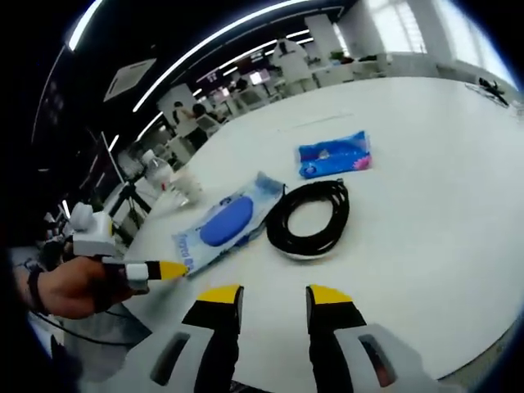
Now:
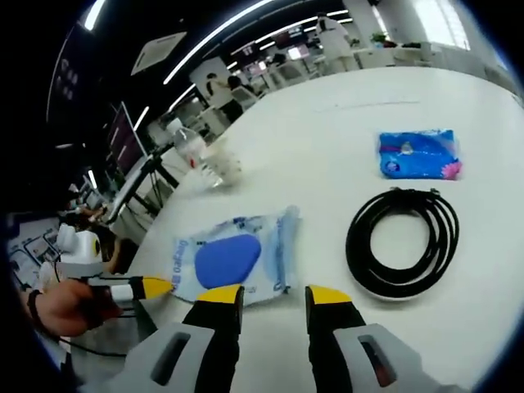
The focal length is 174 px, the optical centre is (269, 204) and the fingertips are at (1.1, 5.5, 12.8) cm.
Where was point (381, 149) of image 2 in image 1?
[302, 159]
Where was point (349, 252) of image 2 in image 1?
[270, 231]
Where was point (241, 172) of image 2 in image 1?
[202, 191]
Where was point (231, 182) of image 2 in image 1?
[194, 201]
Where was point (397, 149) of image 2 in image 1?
[315, 156]
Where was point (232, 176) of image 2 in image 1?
[194, 195]
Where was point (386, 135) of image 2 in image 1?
[305, 147]
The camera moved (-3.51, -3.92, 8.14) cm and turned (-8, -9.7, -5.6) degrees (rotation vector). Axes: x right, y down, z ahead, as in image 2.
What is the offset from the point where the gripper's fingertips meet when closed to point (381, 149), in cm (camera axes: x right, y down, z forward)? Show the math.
In image 1: (302, 159)
Lens distortion: too large to triangulate
Depth ≈ 19.1 cm
Right of the camera ≈ 15.3 cm
Down from the camera ≈ -7.5 cm
Offset = (right, down, depth) - fingertips = (15.3, -7.5, 19.1) - (1.1, 5.5, 12.8) = (14.2, -13.0, 6.3) cm
Between the fingers? no
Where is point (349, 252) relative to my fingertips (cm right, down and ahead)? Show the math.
In image 1: (270, 231)
Lens distortion: too large to triangulate
Depth ≈ 14.0 cm
Right of the camera ≈ 7.2 cm
Down from the camera ≈ 4.3 cm
Offset = (right, down, depth) - fingertips = (7.2, 4.3, 14.0) - (1.1, 5.5, 12.8) = (6.1, -1.2, 1.2) cm
Between the fingers? no
